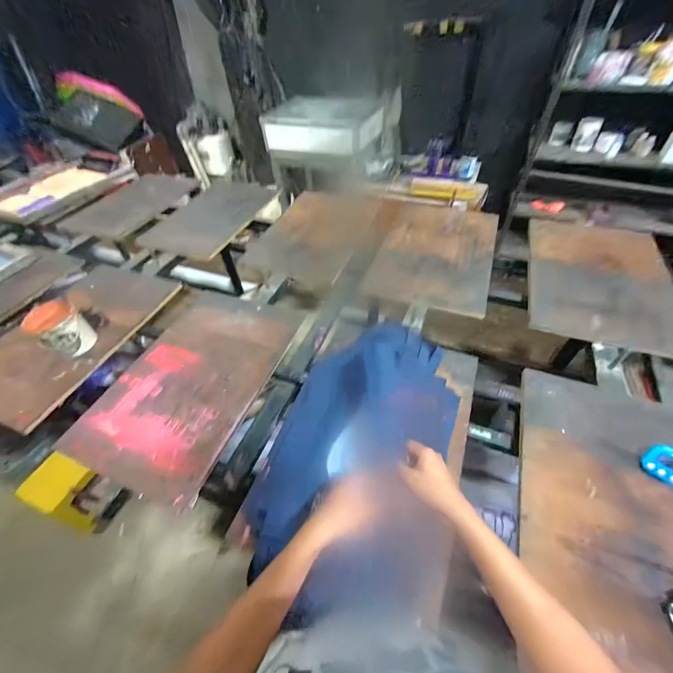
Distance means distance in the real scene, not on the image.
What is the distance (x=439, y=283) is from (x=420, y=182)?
1.29 m

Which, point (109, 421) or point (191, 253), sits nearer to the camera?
point (109, 421)

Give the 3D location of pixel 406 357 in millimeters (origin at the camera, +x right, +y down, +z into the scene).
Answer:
(184, 56, 827)

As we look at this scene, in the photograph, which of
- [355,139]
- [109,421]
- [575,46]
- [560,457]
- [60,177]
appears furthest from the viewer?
[355,139]

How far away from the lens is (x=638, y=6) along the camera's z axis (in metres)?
1.43

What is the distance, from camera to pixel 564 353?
5.218 feet

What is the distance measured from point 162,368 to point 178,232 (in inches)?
49.00

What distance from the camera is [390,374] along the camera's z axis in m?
0.79

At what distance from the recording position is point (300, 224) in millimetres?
1448

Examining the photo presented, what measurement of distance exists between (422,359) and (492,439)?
0.25 m

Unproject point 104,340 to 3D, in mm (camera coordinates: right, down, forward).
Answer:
(-756, 14, 1019)

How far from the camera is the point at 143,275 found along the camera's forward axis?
125.7 centimetres

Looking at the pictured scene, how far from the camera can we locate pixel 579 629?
33.4 centimetres

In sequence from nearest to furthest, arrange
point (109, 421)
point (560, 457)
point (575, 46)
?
1. point (560, 457)
2. point (109, 421)
3. point (575, 46)

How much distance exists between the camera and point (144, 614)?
4.131 ft

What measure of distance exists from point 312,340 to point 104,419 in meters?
0.60

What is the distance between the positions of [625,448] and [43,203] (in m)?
2.65

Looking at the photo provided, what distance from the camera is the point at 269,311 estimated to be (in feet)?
3.47

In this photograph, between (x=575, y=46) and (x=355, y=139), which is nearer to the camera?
(x=575, y=46)

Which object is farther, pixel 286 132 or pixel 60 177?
pixel 286 132

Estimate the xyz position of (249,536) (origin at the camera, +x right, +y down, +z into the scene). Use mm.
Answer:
(-168, 387, 604)

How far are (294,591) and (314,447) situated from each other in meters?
0.28

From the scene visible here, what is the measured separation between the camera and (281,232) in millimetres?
1422
